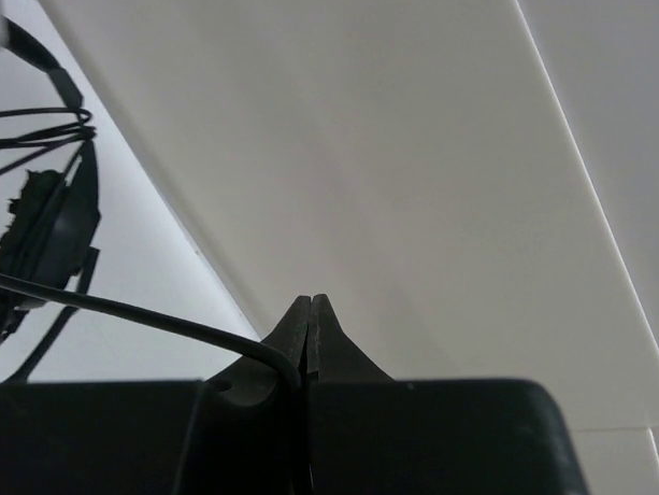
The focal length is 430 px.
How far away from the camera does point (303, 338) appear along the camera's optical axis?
0.334ft

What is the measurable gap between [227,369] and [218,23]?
0.544 metres

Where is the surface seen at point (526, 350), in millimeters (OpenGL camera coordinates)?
(260, -136, -559)

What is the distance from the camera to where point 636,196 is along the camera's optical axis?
1.401ft

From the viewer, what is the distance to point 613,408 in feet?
1.781

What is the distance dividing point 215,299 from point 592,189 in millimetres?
550

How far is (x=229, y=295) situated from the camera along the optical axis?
0.726 metres

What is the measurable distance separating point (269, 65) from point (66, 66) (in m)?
0.326

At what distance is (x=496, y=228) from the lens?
1.634 feet

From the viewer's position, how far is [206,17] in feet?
1.711

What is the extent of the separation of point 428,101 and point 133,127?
0.459m

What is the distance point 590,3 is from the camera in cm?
37.7

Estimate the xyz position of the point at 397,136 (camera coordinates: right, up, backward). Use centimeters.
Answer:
(7.9, 12.9, -49.5)

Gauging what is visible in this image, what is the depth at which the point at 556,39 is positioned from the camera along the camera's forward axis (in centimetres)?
39.5

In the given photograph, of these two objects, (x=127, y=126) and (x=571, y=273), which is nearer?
(x=571, y=273)

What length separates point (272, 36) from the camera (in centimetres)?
49.9

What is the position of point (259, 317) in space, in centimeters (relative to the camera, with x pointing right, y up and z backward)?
(-12.3, -12.4, -74.8)

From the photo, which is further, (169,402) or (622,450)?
(622,450)

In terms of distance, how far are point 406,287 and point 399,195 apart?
0.449ft

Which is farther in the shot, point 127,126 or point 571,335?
point 127,126

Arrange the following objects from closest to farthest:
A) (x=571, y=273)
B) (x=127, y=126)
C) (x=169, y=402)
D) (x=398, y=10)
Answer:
1. (x=169, y=402)
2. (x=398, y=10)
3. (x=571, y=273)
4. (x=127, y=126)

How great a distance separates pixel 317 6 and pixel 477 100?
20.2 centimetres

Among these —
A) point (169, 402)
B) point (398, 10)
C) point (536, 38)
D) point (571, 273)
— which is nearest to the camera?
point (169, 402)
